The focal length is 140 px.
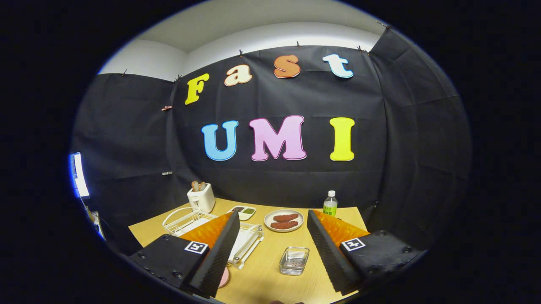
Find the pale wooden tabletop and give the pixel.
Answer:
(261, 278)

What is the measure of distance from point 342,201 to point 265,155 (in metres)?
0.633

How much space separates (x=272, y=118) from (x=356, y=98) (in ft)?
2.005

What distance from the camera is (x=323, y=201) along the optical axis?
837 millimetres

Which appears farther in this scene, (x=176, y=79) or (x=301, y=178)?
(x=176, y=79)

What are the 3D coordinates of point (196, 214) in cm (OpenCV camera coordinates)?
(-45.6, 38.6, 65.7)

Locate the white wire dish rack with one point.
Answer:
(189, 219)

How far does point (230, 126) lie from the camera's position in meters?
0.912

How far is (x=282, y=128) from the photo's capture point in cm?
85.3

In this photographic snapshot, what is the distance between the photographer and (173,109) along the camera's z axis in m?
1.057

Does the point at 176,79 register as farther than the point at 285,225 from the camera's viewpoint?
Yes

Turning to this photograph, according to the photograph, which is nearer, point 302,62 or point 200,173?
point 302,62

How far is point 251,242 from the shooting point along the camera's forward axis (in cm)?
44.5

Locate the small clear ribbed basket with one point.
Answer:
(294, 261)

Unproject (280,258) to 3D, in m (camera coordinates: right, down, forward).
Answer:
(0.023, 0.408, 0.360)

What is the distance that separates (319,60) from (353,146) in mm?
777

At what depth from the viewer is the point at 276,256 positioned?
0.371m

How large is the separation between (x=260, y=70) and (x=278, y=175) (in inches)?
34.97

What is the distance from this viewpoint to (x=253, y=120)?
0.881 metres

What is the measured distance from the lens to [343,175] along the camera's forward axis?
80.7 centimetres
